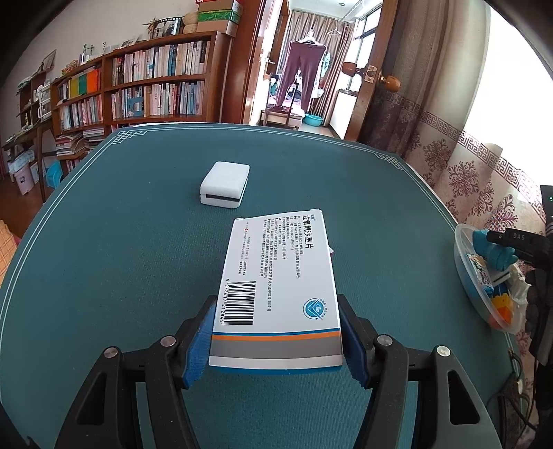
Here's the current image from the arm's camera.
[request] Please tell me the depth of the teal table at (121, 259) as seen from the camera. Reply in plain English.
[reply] 16.4 centimeters or so.
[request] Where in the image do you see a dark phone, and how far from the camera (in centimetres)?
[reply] I can't see the dark phone here.
